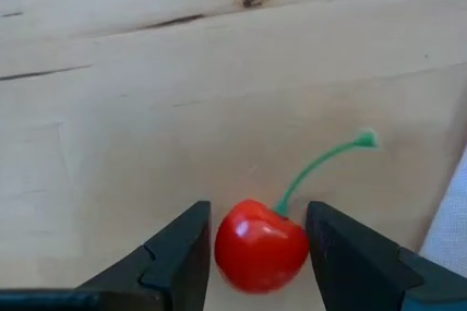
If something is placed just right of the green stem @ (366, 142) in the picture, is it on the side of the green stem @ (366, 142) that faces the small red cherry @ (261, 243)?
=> no
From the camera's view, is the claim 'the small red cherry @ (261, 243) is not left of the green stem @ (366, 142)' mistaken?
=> yes
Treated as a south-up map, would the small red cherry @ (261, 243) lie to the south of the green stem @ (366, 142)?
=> no
